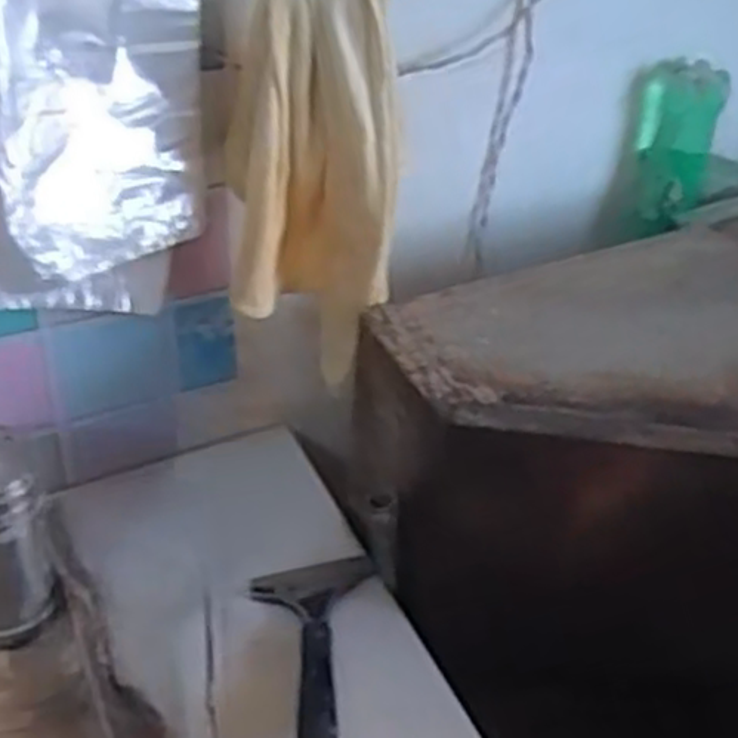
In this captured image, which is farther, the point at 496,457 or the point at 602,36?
the point at 602,36

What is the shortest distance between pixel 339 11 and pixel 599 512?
41.2cm

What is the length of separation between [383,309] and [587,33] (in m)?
0.32

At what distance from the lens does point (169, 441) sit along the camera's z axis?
996 mm

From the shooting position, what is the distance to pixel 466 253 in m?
1.01

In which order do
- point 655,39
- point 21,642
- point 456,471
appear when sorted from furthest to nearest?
point 655,39 > point 21,642 > point 456,471

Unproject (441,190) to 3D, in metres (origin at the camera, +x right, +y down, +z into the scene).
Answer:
(0.069, -0.170, 0.956)

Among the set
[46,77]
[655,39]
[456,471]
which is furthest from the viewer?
[655,39]

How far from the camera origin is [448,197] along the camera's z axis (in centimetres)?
96.3

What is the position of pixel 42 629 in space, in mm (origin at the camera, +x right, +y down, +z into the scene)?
(-252, 201, 838)

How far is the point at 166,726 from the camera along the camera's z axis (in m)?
0.78

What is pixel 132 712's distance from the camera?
789 millimetres

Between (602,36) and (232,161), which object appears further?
(602,36)

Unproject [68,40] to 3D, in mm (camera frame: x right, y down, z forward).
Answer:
(-194, -214, 672)

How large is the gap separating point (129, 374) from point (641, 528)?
1.534ft

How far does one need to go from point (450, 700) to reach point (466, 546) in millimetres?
121

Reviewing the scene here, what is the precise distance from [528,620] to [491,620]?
0.03 meters

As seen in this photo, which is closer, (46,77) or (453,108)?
(46,77)

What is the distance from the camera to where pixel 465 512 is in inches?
30.69

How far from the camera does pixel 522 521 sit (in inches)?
30.74

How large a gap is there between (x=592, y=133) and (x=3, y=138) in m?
0.56

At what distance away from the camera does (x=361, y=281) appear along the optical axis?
818 millimetres

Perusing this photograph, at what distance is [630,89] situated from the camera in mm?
975
